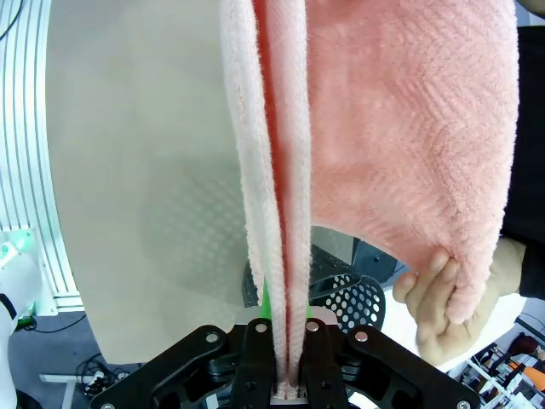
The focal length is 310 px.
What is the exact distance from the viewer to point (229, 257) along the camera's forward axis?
59.9 centimetres

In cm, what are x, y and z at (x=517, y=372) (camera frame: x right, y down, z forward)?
(285.1, 190.3, 241.3)

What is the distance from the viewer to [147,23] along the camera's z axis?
0.425 metres

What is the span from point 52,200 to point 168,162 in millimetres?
332

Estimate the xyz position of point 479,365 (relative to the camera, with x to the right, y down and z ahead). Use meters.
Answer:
(2.447, 1.857, 2.764)

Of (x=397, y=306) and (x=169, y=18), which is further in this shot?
(x=397, y=306)

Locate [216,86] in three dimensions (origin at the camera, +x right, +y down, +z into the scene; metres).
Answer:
(-0.098, -0.212, 0.497)

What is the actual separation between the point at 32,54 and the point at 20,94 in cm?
9.4

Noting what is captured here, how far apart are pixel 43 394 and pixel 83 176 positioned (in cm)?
224.5

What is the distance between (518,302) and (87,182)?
1835 mm

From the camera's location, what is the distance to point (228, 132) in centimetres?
52.7

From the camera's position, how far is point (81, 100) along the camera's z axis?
42.8 centimetres

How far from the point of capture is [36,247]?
58.1 cm

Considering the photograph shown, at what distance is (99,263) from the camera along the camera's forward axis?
20.33 inches

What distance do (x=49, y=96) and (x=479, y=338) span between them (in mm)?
1729

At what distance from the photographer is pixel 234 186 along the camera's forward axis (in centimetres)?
56.0

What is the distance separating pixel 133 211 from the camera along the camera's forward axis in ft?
1.684

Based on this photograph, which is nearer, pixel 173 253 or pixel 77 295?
pixel 173 253

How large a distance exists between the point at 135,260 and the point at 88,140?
0.237 meters

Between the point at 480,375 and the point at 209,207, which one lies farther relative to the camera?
the point at 480,375

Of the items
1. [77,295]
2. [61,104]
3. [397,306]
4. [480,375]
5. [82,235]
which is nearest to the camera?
[61,104]

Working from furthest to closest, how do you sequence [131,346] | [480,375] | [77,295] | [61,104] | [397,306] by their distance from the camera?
[480,375], [397,306], [77,295], [131,346], [61,104]

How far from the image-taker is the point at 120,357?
58.4 cm
